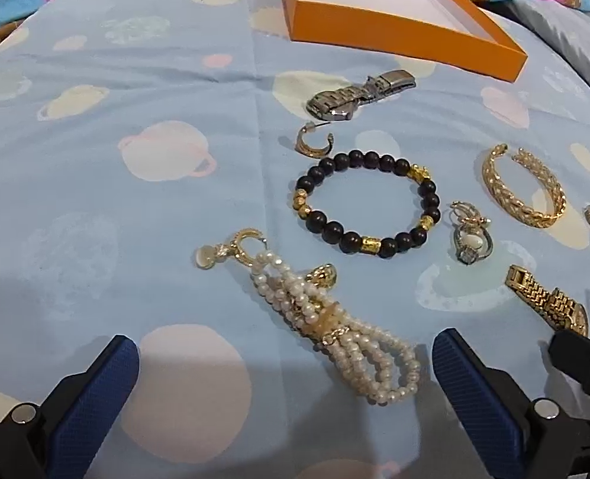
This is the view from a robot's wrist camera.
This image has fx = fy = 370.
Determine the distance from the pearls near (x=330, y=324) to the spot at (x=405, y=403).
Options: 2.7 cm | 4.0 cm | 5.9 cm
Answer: 4.0 cm
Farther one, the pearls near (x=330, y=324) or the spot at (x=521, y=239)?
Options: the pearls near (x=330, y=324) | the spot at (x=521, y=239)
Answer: the spot at (x=521, y=239)
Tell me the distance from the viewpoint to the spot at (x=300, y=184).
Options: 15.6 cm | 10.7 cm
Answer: 15.6 cm
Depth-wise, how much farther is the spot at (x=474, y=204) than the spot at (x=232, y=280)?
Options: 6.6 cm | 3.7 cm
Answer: 3.7 cm
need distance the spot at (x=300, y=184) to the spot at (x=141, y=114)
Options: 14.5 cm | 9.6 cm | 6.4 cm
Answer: 9.6 cm
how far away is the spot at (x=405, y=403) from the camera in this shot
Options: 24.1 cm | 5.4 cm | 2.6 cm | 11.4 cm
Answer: 11.4 cm
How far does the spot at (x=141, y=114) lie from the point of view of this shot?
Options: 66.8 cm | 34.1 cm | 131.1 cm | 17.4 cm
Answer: 17.4 cm
